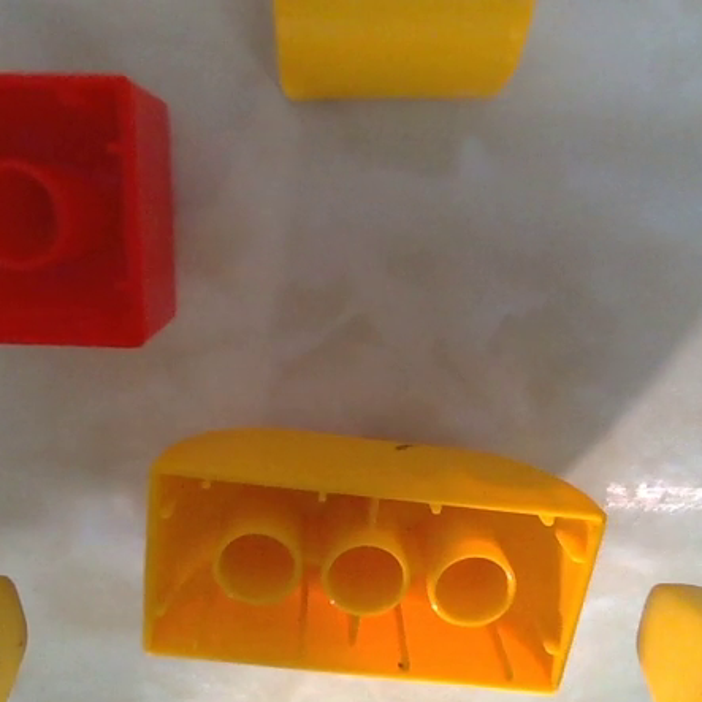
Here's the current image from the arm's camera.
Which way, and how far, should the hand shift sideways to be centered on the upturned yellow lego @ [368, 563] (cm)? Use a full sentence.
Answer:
The left/right gap between the gripper fingers and the upturned yellow lego @ [368, 563] measures 0.6 centimeters right.
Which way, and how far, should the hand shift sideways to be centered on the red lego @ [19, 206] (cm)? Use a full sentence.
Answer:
Measured left/right from the fingertips, the red lego @ [19, 206] sits 3.9 centimeters left.
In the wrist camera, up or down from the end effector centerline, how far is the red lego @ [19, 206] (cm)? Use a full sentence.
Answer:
Looking through the wrist camera, the vertical separation between the gripper's forward line and the red lego @ [19, 206] is 5.8 centimeters up.
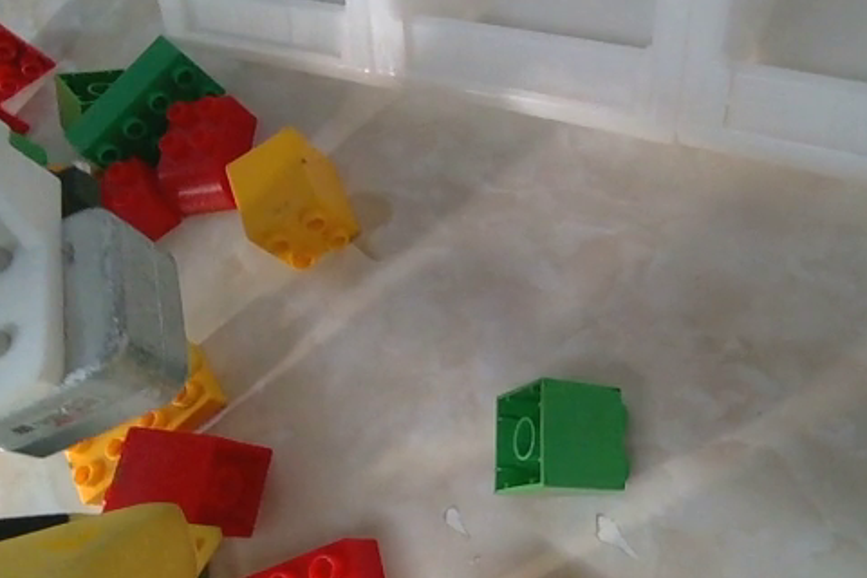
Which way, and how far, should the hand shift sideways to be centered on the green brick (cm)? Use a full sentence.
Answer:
The left/right gap between the gripper fingers and the green brick measures 0.6 centimeters right.
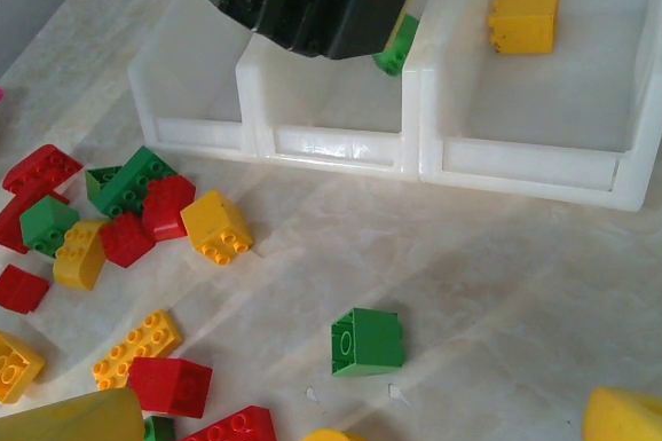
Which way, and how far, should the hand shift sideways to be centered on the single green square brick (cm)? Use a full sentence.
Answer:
The left/right gap between the gripper fingers and the single green square brick measures 0.3 centimeters right.
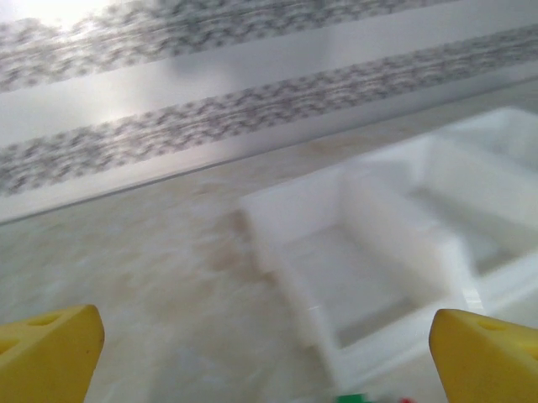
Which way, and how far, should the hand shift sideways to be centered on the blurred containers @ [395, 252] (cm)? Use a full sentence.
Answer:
The left/right gap between the gripper fingers and the blurred containers @ [395, 252] measures 11.8 centimeters right.
